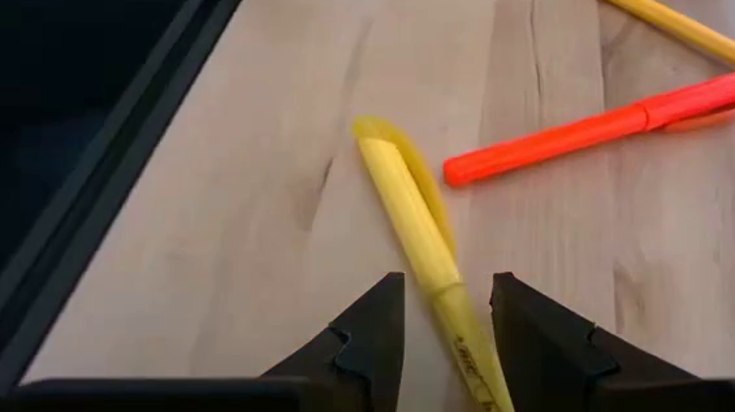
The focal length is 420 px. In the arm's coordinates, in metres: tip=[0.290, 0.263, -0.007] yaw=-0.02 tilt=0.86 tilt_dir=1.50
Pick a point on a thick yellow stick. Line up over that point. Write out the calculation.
Thick yellow stick: pixel (406, 208)
Where the gripper would land: (454, 292)
Error right in the image: about -0.013 m
Error up in the image: about 0.024 m
Image right, in the arm's axes = (cos(yaw), sin(yaw)) = (cos(-0.02), sin(-0.02)) = (1.000, -0.020)
Image up, in the arm's axes = (-sin(yaw), cos(yaw)) = (0.020, 1.000)
Move = error right * image right + error up * image up = -0.013 * (1.000, -0.020) + 0.024 * (0.020, 1.000) = (-0.013, 0.024) m
New position = tip + move = (0.290, 0.263) + (-0.013, 0.024) = (0.277, 0.287) m
Distance to move = sqrt((-0.013)^2 + 0.024^2) = 0.027 m
Lined up to begin with (within 0.02 m)? 0.027 >= 0.02, so no
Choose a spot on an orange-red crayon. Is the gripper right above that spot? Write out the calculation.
Orange-red crayon: pixel (599, 121)
Where the gripper would land: (454, 292)
Error right in the image: about 0.053 m
Error up in the image: about 0.063 m
Image right, in the arm's axes = (cos(yaw), sin(yaw)) = (cos(-0.02), sin(-0.02)) = (1.000, -0.020)
Image up, in the arm's axes = (-sin(yaw), cos(yaw)) = (0.020, 1.000)
Move = error right * image right + error up * image up = 0.053 * (1.000, -0.020) + 0.063 * (0.020, 1.000) = (0.054, 0.062) m
New position = tip + move = (0.290, 0.263) + (0.054, 0.062) = (0.344, 0.325) m
Distance to move = sqrt(0.054^2 + 0.062^2) = 0.082 m
Lined up (within 0.02 m)? 0.082 >= 0.02, so no
